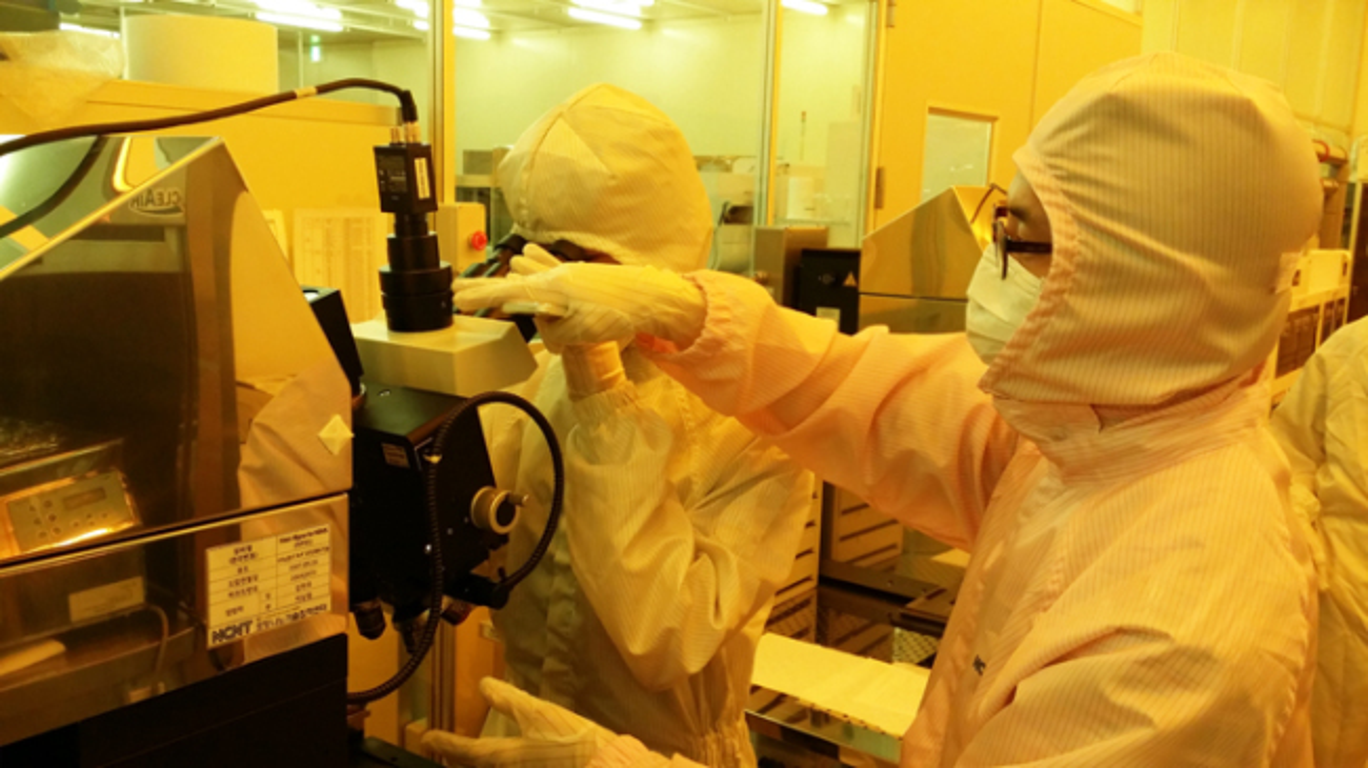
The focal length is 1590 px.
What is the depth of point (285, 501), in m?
1.171
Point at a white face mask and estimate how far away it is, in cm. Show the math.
Position in the image: (998, 304)
Edges: (983, 360), (996, 247)
Apparent size = √((996 - 983)² + (360 - 247)²) = 114 px
True size ≈ 10.3 cm
Depth = focal length × true size / apparent size = 1590 × 10.3 / 114 = 143.7 cm
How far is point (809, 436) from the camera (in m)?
1.701
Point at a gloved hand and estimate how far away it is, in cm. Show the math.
Position in the image: (592, 301)
Edges: (455, 287), (706, 312)
Apparent size = √((706 - 455)² + (312 - 287)²) = 252 px
True size ≈ 23.9 cm
Depth = focal length × true size / apparent size = 1590 × 23.9 / 252 = 150.8 cm
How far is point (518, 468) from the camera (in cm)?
173.6
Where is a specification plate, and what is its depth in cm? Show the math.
Position in the image: (268, 583)
Edges: (209, 613), (331, 552)
Apparent size = √((331 - 209)² + (613 - 552)²) = 136 px
True size ≈ 10.1 cm
Depth = focal length × true size / apparent size = 1590 × 10.1 / 136 = 118.1 cm
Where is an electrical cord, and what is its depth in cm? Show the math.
Position in the image: (438, 533)
Edges: (367, 703), (531, 405)
Apparent size = √((531 - 367)² + (703 - 405)²) = 340 px
True size ≈ 28.1 cm
Depth = focal length × true size / apparent size = 1590 × 28.1 / 340 = 131.4 cm
